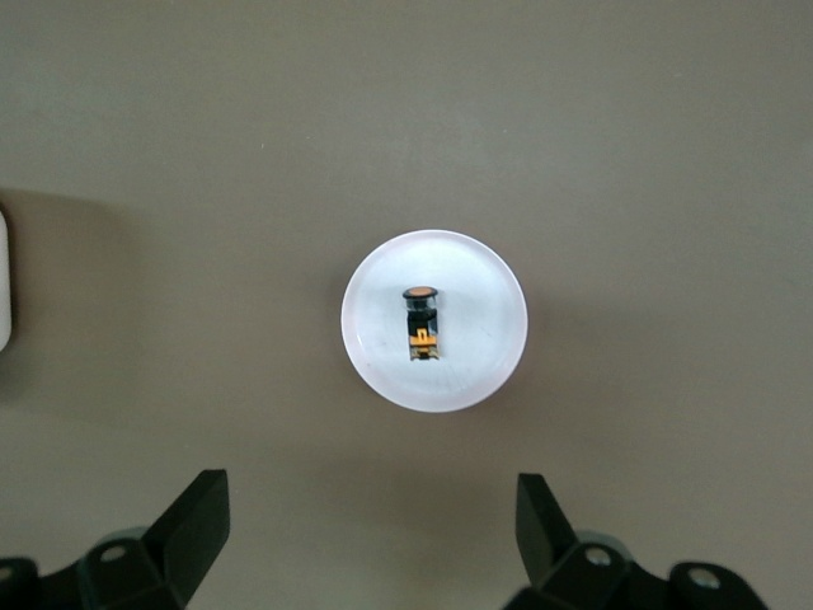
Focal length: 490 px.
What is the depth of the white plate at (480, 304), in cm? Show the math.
True size: about 18.3 cm
Opposite edges: (342, 321), (526, 321)
Apparent size = 526 - 342 = 184 px
Depth = focal length * true size / apparent size = 490 * 18.3 / 184 = 48.7 cm
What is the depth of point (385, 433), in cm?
53.3
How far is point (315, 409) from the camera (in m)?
0.537
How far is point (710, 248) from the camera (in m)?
0.461
